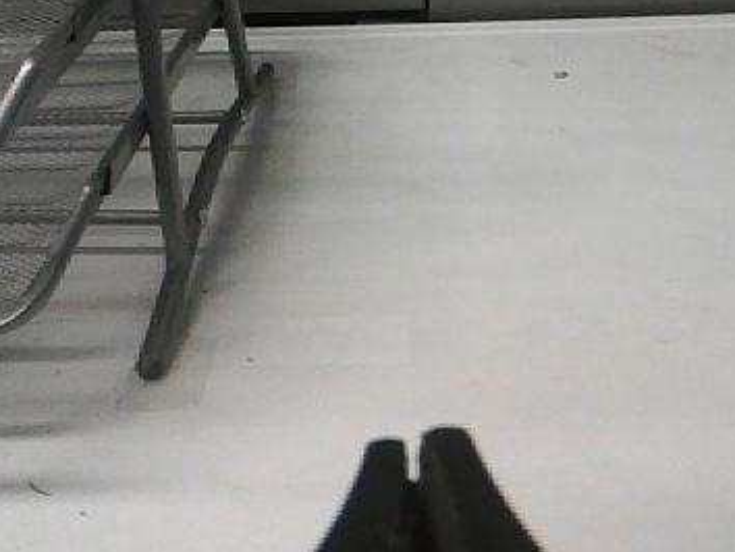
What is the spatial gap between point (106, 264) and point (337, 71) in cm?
22.1

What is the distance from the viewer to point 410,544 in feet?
0.291

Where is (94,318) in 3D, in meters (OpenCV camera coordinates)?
(-0.112, 0.017, 0.428)

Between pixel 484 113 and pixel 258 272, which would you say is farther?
pixel 484 113

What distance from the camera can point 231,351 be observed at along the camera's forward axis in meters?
0.404

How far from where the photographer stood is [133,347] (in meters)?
0.409

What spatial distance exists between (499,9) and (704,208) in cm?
25.7

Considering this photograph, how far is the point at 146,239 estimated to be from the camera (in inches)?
18.67

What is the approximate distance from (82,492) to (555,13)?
0.456m

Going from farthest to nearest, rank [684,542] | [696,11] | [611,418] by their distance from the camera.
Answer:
[696,11], [611,418], [684,542]

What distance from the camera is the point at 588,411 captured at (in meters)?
0.361

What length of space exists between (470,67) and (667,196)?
18.0 cm

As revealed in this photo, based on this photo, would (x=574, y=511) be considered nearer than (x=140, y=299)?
Yes

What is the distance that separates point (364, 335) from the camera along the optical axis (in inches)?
16.02

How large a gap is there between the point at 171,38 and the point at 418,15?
9.70 inches

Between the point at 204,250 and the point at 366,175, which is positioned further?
the point at 366,175

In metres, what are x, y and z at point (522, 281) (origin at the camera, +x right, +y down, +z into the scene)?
(0.065, 0.002, 0.428)

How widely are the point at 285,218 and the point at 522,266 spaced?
0.117 m

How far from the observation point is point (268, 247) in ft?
1.519

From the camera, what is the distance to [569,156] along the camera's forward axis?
515 millimetres

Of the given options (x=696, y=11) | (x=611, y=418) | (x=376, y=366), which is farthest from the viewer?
(x=696, y=11)

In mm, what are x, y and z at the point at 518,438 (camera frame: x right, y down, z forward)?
(52, 56, 353)

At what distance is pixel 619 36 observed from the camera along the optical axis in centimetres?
63.6
